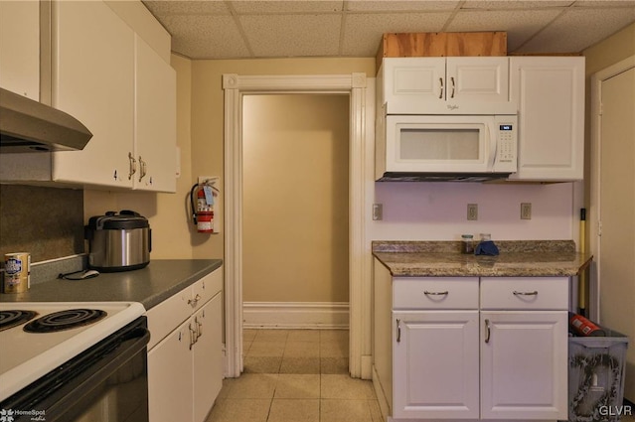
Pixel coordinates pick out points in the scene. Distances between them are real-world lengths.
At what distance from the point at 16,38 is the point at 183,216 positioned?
1481 millimetres

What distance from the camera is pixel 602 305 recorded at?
223cm

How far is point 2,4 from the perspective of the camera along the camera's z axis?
1024mm

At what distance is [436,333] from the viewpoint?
175 cm

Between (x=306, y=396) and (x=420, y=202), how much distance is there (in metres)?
1.57

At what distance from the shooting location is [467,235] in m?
2.32

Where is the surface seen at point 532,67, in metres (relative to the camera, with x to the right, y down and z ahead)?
(1.30, -0.87, 2.00)

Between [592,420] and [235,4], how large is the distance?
9.80 ft

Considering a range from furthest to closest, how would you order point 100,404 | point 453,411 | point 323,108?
point 323,108, point 453,411, point 100,404

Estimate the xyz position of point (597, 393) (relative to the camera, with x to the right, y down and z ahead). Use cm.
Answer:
(151, 99, 179)

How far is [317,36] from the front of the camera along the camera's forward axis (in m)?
2.13

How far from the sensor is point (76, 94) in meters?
1.23

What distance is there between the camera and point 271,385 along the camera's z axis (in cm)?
235

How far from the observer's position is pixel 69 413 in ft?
2.70

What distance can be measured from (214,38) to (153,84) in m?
0.63

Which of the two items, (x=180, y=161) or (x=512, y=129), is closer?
(x=512, y=129)

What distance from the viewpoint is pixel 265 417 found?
2005mm

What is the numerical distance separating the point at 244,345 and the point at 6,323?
2229mm

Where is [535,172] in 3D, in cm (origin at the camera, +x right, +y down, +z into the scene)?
(133, -24, 203)

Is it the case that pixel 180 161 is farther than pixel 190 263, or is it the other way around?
pixel 180 161

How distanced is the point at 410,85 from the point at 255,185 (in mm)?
1928

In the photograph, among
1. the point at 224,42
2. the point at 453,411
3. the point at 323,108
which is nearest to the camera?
the point at 453,411

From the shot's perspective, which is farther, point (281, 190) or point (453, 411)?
point (281, 190)
